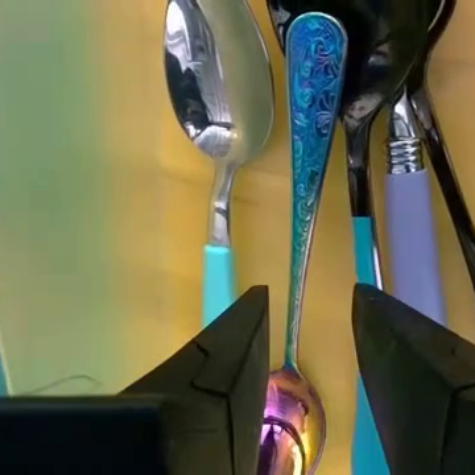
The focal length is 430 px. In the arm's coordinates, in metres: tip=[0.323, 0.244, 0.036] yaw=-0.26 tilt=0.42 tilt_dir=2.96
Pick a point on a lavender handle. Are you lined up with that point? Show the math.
Lavender handle: at (413, 238)
Going straight down, the gripper lands at: (351, 263)
Error right in the image ≈ 0.016 m
Error up in the image ≈ 0.009 m
Image right, in the arm's axes = (cos(yaw), sin(yaw)) = (cos(-0.26), sin(-0.26)) = (0.966, -0.257)
Image up, in the arm's axes = (-sin(yaw), cos(yaw)) = (0.257, 0.966)
Move = error right · image right + error up · image up = 0.016 · (0.966, -0.257) + 0.009 · (0.257, 0.966) = (0.018, 0.005) m
Goal = tip + move = (0.323, 0.244) + (0.018, 0.005) = (0.341, 0.249) m
Length of the move = √(0.018² + 0.005²) = 0.019 m
Lined up (within 0.02 m)? 0.019 < 0.02, so yes
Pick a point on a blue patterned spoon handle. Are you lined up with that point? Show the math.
Blue patterned spoon handle: at (312, 145)
Going straight down, the gripper lands at: (351, 263)
Error right in the image ≈ -0.014 m
Error up in the image ≈ 0.037 m
Image right, in the arm's axes = (cos(yaw), sin(yaw)) = (cos(-0.26), sin(-0.26)) = (0.966, -0.257)
Image up, in the arm's axes = (-sin(yaw), cos(yaw)) = (0.257, 0.966)
Move = error right · image right + error up · image up = -0.014 · (0.966, -0.257) + 0.037 · (0.257, 0.966) = (-0.004, 0.039) m
Goal = tip + move = (0.323, 0.244) + (-0.004, 0.039) = (0.319, 0.283) m
Length of the move = √((-0.004)² + 0.039²) = 0.039 m
Lined up (within 0.02 m)? 0.039 ≥ 0.02, so no
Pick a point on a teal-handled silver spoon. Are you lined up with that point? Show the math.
Teal-handled silver spoon: at (211, 119)
Going straight down, the gripper lands at: (351, 263)
Error right in the image ≈ -0.045 m
Error up in the image ≈ 0.042 m
Image right, in the arm's axes = (cos(yaw), sin(yaw)) = (cos(-0.26), sin(-0.26)) = (0.966, -0.257)
Image up, in the arm's axes = (-sin(yaw), cos(yaw)) = (0.257, 0.966)
Move = error right · image right + error up · image up = -0.045 · (0.966, -0.257) + 0.042 · (0.257, 0.966) = (-0.033, 0.052) m
Goal = tip + move = (0.323, 0.244) + (-0.033, 0.052) = (0.290, 0.296) m
Length of the move = √((-0.033)² + 0.052²) = 0.062 m
Lined up (within 0.02 m)? 0.062 ≥ 0.02, so no
